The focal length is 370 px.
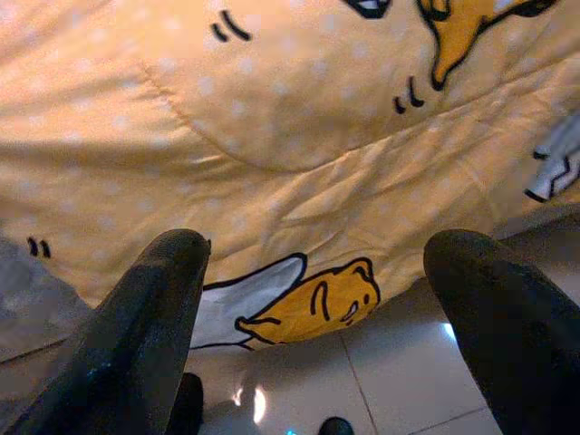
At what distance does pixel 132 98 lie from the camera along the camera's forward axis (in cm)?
23.5

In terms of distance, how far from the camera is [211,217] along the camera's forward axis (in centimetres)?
28.3

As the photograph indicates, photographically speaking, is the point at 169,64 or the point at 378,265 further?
the point at 378,265

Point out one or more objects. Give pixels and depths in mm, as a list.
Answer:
- blanket (299, 119): 255 mm

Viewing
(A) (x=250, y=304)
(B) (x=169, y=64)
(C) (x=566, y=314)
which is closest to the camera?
(C) (x=566, y=314)

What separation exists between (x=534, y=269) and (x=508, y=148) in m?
0.303

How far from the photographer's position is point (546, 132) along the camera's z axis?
1.071 feet

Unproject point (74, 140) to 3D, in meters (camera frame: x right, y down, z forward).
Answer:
(-0.138, -0.048, 0.237)

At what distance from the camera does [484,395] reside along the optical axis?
81 millimetres

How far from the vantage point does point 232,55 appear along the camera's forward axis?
234 millimetres

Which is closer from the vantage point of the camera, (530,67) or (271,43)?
(271,43)

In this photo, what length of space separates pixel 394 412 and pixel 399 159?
50.8cm

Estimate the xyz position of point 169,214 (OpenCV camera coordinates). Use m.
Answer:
(-0.088, 0.000, 0.272)

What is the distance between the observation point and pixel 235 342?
0.354m

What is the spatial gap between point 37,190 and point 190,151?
0.346ft

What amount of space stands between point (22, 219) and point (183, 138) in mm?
128

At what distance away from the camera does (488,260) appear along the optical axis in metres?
0.080

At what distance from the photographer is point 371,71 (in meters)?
0.251
